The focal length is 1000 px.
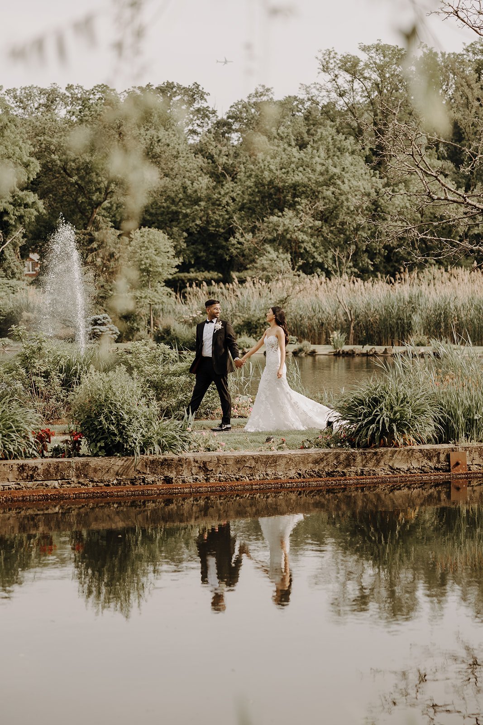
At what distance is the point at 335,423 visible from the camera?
1245 centimetres

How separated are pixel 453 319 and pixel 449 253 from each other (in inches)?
706

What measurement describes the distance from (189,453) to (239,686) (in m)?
6.17

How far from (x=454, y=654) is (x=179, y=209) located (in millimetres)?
47722

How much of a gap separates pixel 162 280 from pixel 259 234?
9004 mm

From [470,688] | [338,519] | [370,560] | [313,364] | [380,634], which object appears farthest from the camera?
[313,364]

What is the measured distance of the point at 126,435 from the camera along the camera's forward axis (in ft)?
35.7

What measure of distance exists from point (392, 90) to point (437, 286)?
2816 cm

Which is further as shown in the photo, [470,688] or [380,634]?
[380,634]

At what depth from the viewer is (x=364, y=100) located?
40.2 feet

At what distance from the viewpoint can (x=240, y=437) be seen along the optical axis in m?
12.9

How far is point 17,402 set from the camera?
14211mm

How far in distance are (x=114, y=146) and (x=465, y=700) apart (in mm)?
3243

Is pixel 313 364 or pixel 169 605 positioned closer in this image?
pixel 169 605

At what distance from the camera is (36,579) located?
7.21 metres

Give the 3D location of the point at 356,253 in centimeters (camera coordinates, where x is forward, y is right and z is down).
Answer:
(4966, 576, -543)

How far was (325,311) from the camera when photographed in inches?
1350

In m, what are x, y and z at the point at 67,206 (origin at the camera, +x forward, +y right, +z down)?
(54.47, -9.51, -8.51)

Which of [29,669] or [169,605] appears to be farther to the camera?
[169,605]

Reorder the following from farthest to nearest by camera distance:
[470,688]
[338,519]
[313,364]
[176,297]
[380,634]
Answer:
[176,297]
[313,364]
[338,519]
[380,634]
[470,688]

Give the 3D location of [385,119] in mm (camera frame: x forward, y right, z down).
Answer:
(13961, 2020, -3401)

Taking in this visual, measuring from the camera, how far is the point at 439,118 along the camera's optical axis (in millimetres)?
2424

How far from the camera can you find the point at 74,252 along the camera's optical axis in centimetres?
4575
